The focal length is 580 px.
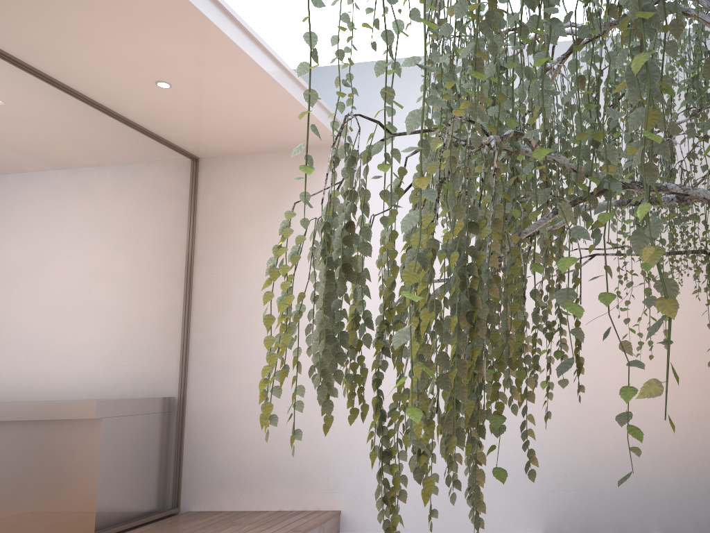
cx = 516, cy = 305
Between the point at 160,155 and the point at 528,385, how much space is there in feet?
12.7

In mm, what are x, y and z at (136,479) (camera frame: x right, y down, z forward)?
(-2316, 1060, 3557)

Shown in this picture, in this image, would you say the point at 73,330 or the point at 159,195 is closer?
the point at 73,330

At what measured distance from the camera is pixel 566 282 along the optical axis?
3.75m

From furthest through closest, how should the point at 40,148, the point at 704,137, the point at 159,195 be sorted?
1. the point at 159,195
2. the point at 40,148
3. the point at 704,137

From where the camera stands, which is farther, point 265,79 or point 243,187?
point 243,187

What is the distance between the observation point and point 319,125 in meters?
3.74

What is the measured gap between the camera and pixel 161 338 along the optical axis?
12.5 feet

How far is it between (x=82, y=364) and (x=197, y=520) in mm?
1171

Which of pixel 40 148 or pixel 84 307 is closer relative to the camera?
pixel 40 148

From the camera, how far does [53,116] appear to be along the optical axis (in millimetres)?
3072

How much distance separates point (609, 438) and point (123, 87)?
3.44 m

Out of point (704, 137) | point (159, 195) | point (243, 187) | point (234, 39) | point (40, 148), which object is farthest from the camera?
point (243, 187)

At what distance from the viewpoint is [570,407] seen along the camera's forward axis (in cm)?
366

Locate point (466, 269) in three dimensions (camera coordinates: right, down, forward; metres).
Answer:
(-0.07, -0.05, 0.78)

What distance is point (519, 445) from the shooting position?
3671mm

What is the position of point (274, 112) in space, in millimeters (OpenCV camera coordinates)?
(-1505, -1175, 3538)

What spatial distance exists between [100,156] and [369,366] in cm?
199

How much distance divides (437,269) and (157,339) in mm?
1847

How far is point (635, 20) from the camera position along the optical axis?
2.12ft

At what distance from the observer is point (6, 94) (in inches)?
111

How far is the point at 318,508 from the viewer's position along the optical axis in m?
3.79

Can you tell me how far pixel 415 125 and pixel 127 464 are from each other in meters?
3.68
